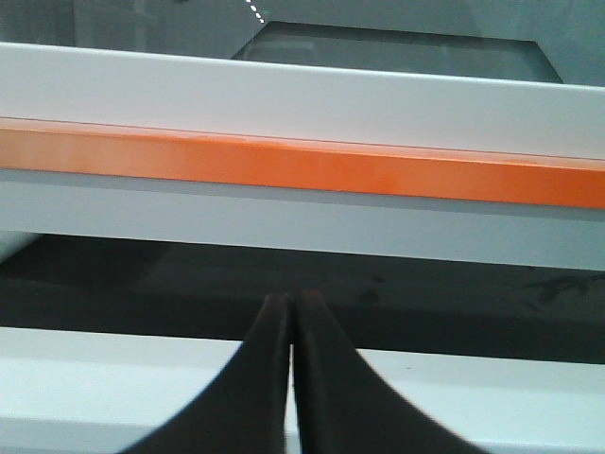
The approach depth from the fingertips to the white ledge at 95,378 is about 0.096 metres.
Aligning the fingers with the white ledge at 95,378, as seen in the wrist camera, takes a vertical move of 0.103 metres down.
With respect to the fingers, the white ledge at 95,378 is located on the left.
